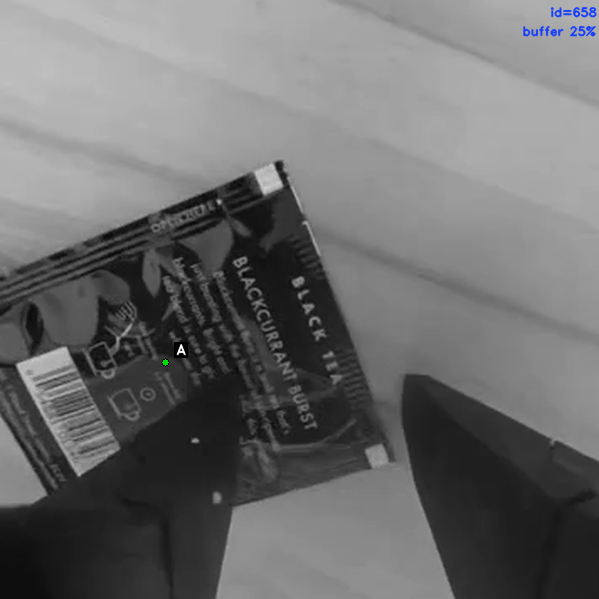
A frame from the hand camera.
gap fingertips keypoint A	34 mm
